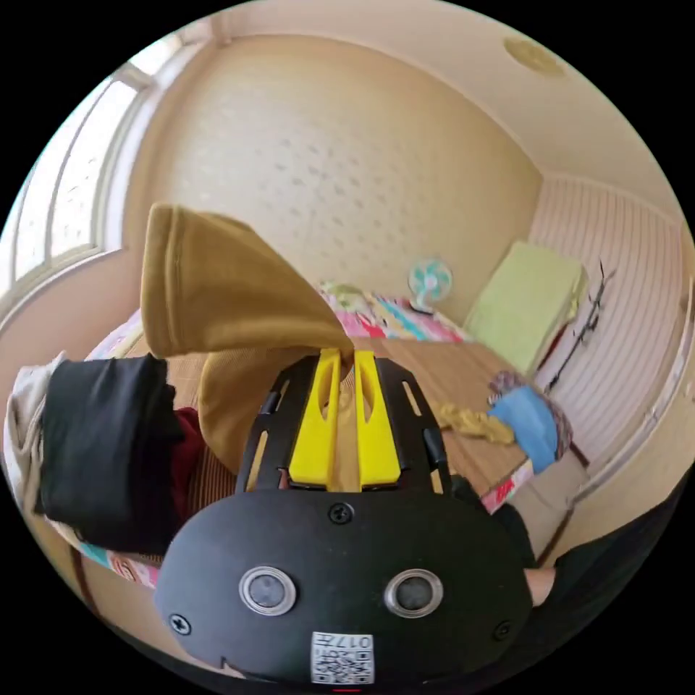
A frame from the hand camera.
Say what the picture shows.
The picture shows a gripper with yellow jaws holding a mustard-brown piece of fabric over a bed in a bright room.
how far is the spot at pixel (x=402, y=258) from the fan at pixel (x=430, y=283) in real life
0.33 metres.
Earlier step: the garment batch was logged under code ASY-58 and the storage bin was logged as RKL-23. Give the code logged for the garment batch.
ASY-58
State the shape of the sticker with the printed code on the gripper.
It is roughly rectangular.
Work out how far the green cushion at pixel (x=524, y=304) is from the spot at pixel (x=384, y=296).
1.44 metres.
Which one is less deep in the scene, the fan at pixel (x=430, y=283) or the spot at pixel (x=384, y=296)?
The fan at pixel (x=430, y=283).
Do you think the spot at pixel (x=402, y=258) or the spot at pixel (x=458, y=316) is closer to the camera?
The spot at pixel (x=402, y=258).
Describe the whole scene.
A black gripper with yellow jaws holds a mustard-brown piece of fabric above a bed covered with a brown mat. Folded clothes are stacked on the left, while a small fan, a pale green padded-looking block and some loose fabric items sit further back and to the right. A large window lets in light on the left side of the room.
